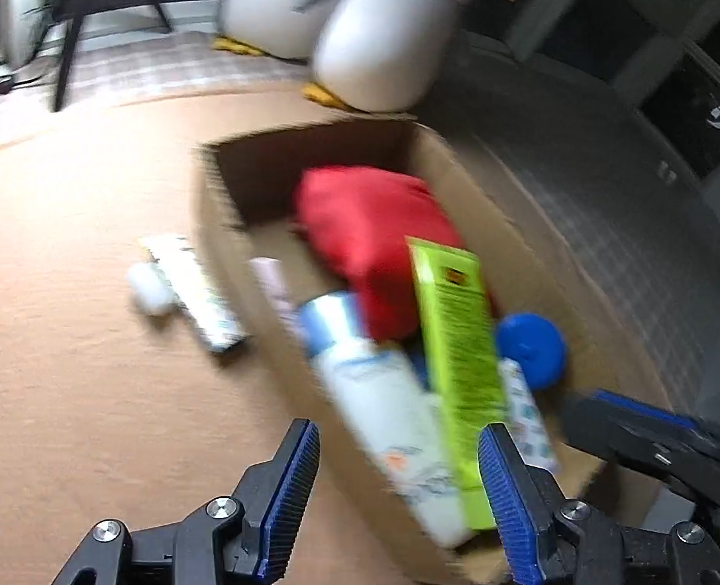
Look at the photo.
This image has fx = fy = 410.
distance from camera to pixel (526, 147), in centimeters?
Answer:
50.4
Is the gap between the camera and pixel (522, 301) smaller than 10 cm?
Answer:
no
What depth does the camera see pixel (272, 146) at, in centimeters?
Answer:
23.9
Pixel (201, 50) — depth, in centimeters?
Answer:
38.0
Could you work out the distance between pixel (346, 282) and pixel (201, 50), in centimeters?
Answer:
34.2
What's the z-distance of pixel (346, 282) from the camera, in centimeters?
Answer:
26.3
